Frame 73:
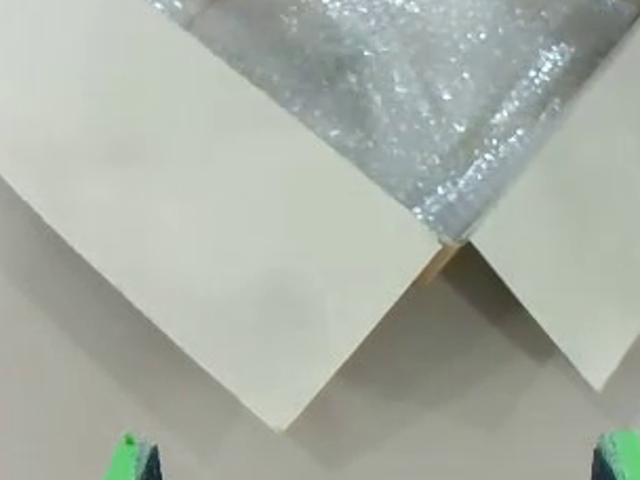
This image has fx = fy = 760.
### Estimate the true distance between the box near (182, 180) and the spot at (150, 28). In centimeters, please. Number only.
8.2

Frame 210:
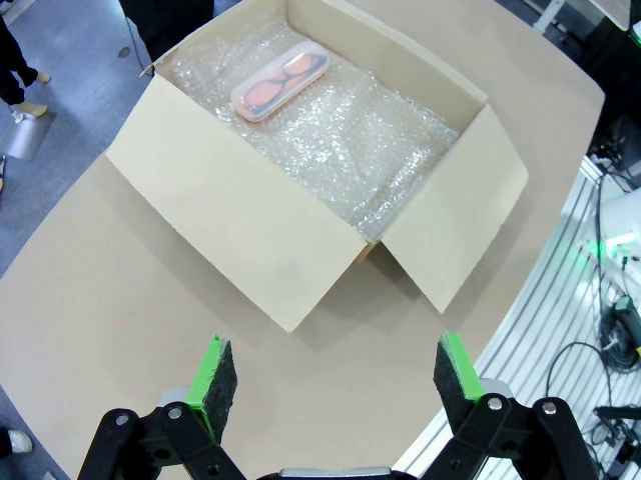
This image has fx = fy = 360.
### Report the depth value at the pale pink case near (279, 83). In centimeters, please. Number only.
48.1

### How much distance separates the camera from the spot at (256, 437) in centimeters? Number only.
39.2

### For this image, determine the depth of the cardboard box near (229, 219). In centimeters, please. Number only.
38.3

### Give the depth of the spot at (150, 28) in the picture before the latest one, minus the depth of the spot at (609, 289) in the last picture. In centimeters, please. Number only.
-24.3

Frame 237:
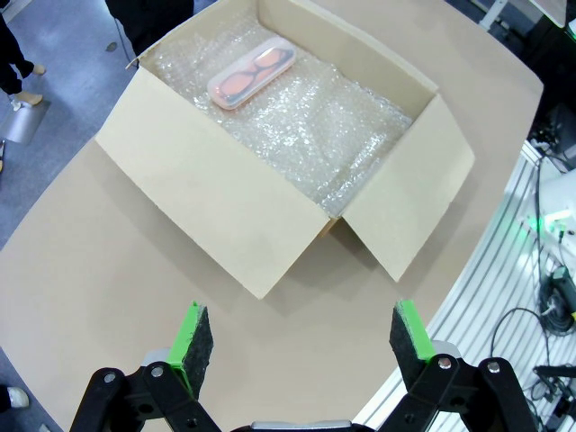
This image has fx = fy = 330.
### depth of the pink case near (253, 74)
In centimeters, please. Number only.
48.3

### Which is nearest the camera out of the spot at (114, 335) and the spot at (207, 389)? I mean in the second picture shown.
spot at (207, 389)

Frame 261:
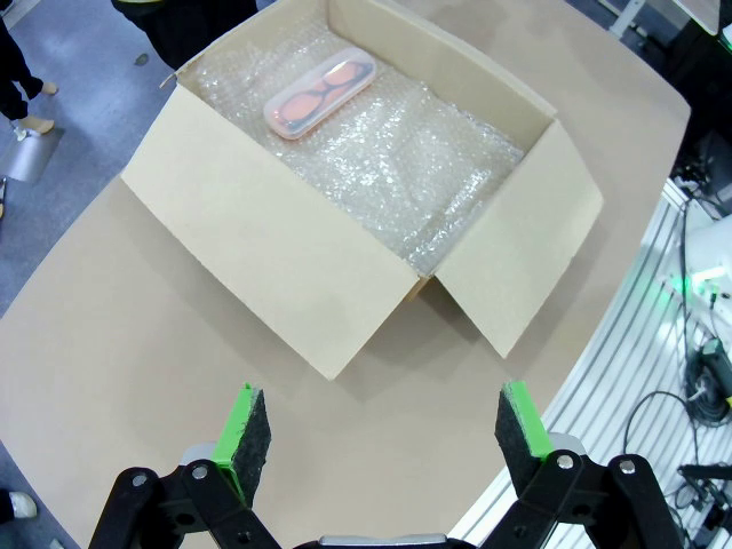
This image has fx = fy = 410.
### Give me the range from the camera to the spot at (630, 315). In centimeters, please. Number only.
62.0

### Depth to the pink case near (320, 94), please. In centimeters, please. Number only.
48.2

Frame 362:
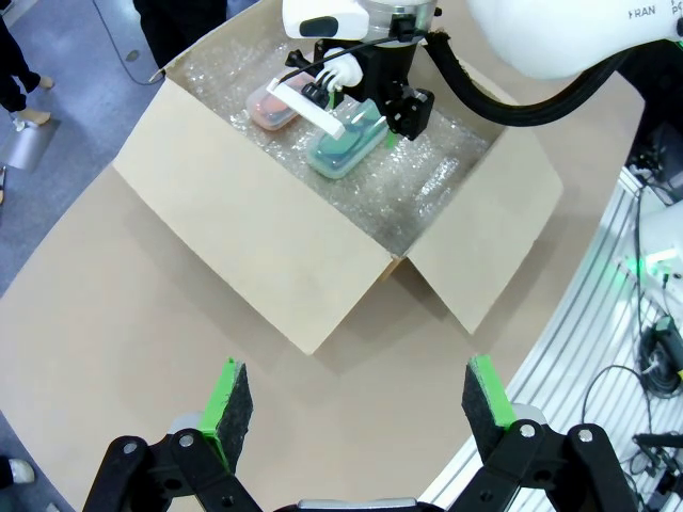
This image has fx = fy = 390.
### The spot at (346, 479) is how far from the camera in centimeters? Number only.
39.4

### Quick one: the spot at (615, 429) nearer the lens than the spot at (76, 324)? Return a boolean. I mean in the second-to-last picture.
False

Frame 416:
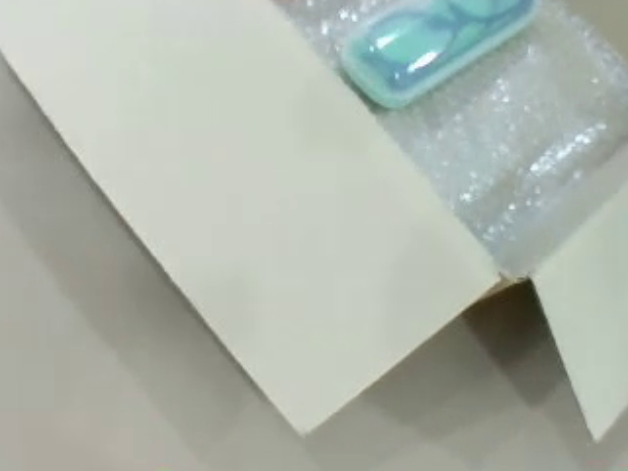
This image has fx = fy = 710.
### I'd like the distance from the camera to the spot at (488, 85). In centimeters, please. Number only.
47.3

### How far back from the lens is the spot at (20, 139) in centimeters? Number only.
41.1

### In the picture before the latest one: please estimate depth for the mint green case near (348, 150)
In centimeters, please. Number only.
46.1

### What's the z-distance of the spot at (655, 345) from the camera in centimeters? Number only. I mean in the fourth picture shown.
61.1

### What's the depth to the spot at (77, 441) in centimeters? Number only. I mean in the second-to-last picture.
37.2

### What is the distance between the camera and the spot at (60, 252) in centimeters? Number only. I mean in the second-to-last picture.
43.2

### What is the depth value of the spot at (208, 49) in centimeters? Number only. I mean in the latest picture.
35.6

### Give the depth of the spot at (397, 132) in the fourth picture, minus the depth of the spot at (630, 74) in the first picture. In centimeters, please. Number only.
11.6

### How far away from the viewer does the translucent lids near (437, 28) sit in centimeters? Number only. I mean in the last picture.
45.3

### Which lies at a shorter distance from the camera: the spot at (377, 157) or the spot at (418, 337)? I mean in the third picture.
spot at (418, 337)

